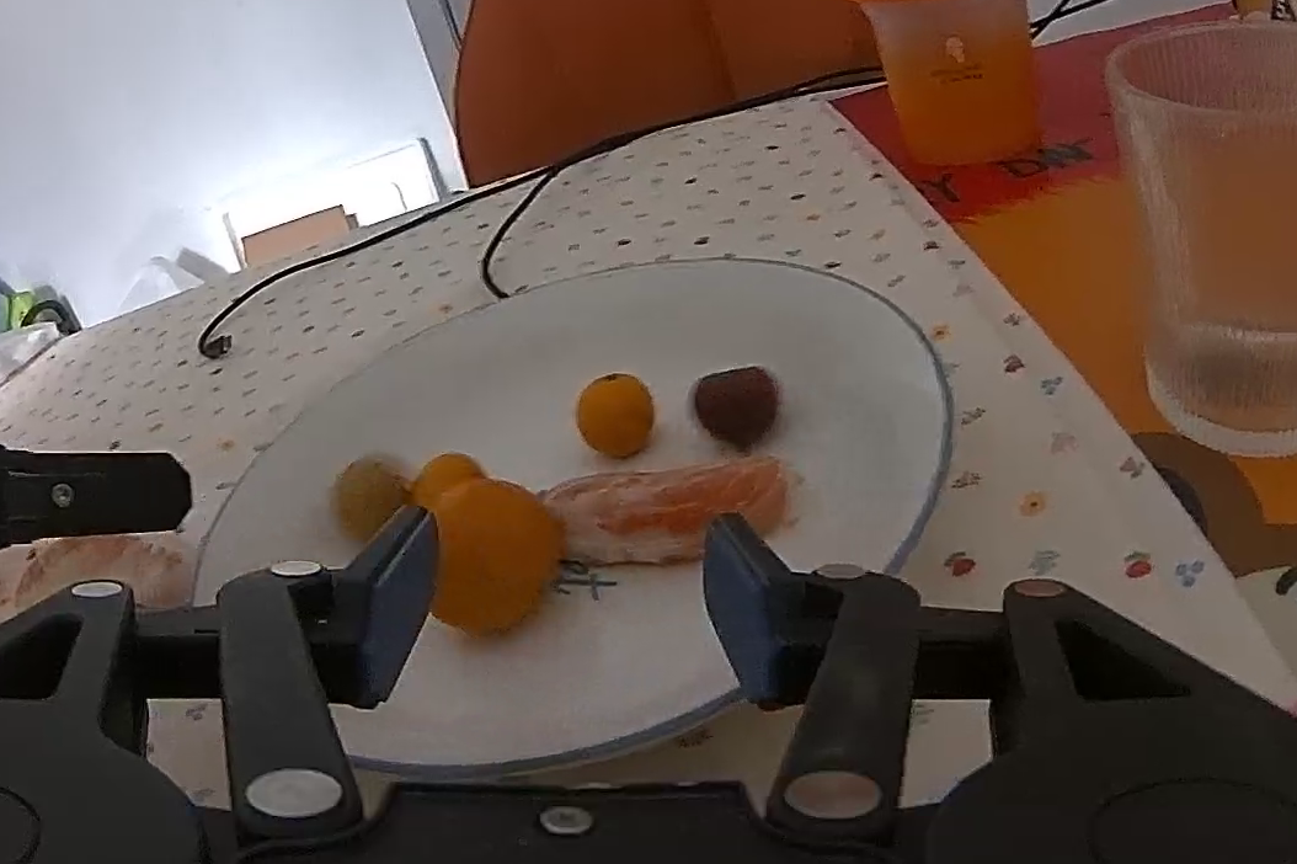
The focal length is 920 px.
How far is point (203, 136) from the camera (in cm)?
182.0
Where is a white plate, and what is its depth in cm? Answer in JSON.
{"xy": [618, 666], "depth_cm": 20.5}
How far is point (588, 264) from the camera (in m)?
0.449
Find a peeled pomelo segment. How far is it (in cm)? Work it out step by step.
Pixel: (646, 516)
Endpoints: (563, 527), (792, 502)
Apparent span = √((792 - 563)² + (527 - 502)²) = 230 px
Real span ≈ 5.9 cm
Distance = focal length × real span / apparent span = 920 × 5.9 / 230 = 23.6 cm
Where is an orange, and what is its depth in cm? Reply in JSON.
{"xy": [495, 532], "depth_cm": 21.9}
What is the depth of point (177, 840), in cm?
4.8
